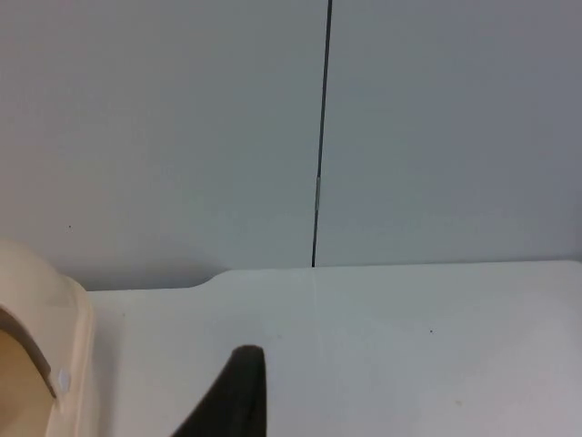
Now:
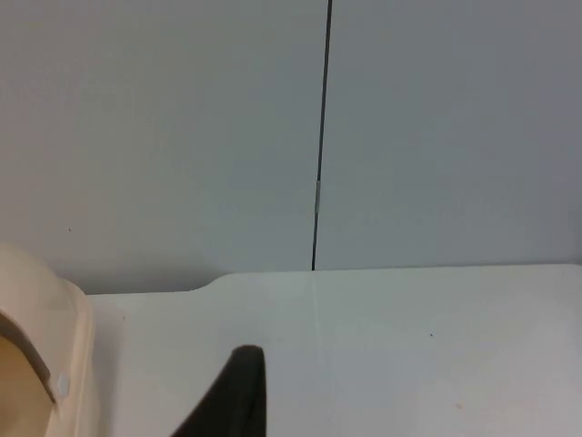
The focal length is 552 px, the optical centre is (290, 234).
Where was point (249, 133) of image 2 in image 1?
[249, 130]
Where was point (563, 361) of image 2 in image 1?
[562, 359]
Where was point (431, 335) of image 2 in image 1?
[430, 332]
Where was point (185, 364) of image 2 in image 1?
[186, 361]
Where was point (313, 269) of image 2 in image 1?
[313, 266]
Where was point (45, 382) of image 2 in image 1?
[45, 377]
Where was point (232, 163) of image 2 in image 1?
[232, 160]
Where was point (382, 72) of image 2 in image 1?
[382, 69]
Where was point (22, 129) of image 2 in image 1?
[22, 126]
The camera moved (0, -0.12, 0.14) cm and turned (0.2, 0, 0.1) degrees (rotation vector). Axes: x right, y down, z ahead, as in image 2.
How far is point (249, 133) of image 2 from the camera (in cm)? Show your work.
Same point in image 1: (249, 130)
Lens distortion: small
Without the rotation = (249, 130) rotated by (-0.2, 0, -0.1) degrees = (249, 132)
Disparity in y = 132 - 133 = -1 px, too small to triangulate
Estimated depth ≈ 56.8 cm
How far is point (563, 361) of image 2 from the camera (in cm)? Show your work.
Same point in image 1: (562, 359)
Lens distortion: small
Without the rotation = (562, 359) rotated by (-0.2, 0, -0.1) degrees = (562, 361)
Disparity in x = 562 - 563 = -1 px, too small to triangulate
Estimated depth ≈ 60.9 cm
